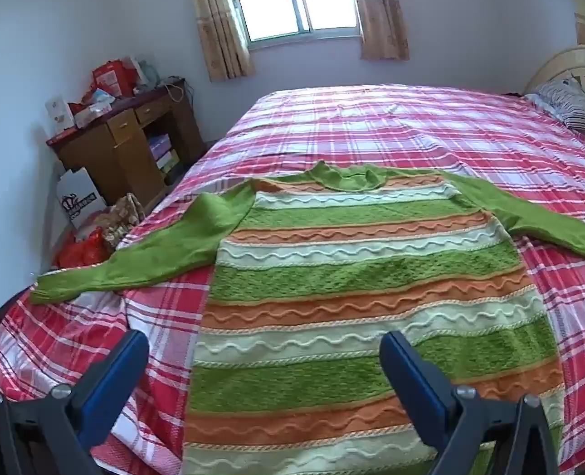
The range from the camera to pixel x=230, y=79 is 1951 millimetres.
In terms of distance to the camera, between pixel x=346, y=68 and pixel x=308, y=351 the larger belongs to pixel x=346, y=68.
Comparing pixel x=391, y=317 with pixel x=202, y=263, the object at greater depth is pixel x=202, y=263.
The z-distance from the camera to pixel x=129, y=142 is 1420 millimetres.
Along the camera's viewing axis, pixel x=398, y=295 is 276 millimetres out.
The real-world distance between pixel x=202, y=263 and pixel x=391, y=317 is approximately 238 millimetres.
